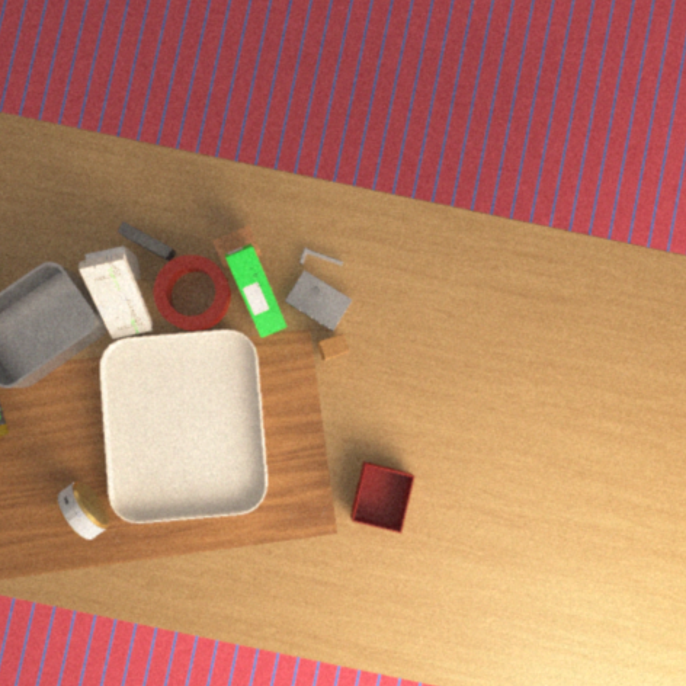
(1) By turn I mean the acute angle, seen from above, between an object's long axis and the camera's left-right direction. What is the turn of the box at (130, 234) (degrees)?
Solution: 29
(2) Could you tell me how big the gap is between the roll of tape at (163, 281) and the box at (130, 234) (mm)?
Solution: 8
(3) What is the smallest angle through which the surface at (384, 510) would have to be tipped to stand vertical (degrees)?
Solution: 90
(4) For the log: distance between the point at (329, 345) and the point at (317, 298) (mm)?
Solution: 115
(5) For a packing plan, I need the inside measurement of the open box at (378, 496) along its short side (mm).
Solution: 74
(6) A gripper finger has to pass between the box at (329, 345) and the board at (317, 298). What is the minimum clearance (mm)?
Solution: 12
